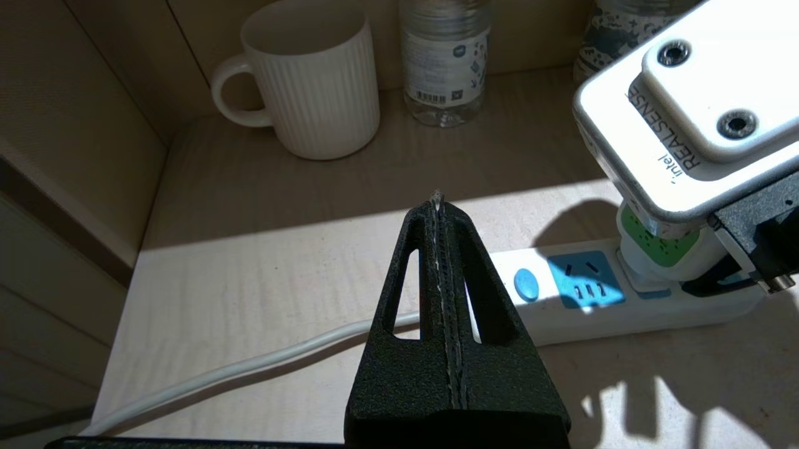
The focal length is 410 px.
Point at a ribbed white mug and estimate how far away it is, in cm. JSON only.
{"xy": [312, 82], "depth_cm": 28.4}
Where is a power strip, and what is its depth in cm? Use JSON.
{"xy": [586, 287], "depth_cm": 21.2}
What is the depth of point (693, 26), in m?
0.102
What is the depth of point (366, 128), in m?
0.331
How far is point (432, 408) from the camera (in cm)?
6.8
